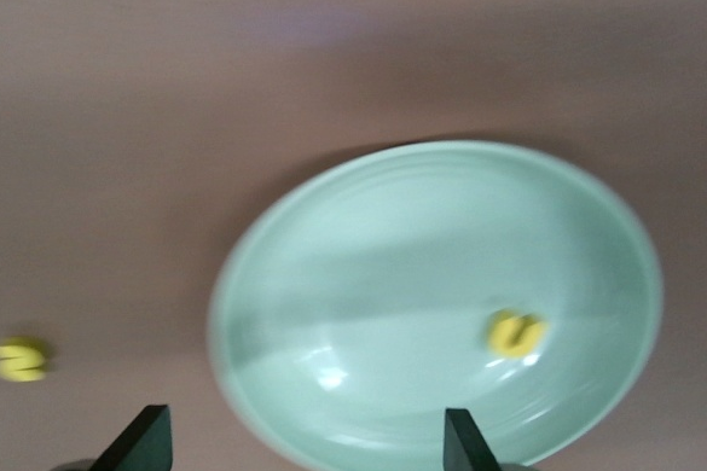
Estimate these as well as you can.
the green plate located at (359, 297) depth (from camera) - 22 centimeters
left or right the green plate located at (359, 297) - right
